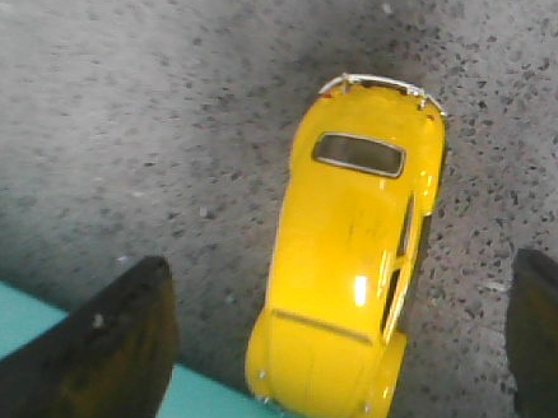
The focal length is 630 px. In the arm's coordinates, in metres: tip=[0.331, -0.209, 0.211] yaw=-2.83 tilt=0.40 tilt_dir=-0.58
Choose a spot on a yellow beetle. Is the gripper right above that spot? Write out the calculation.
Yellow beetle: pixel (328, 340)
Spot straight below the gripper: (375, 273)
Offset right in the image ≈ -0.013 m
Offset up in the image ≈ -0.021 m
Image right, in the arm's axes = (cos(yaw), sin(yaw)) = (cos(-2.83), sin(-2.83)) = (-0.952, -0.307)
Image up, in the arm's axes = (-sin(yaw), cos(yaw)) = (0.307, -0.952)
Move = offset right × image right + offset up × image up = -0.013 × (-0.952, -0.307) + (-0.021) × (0.307, -0.952) = (0.006, 0.024) m
Target = tip + move = (0.331, -0.209) + (0.006, 0.024) = (0.337, -0.185) m
Distance to move = √(0.006² + 0.024²) = 0.025 m
Lined up (within 0.02 m)? 0.025 ≥ 0.02, so no
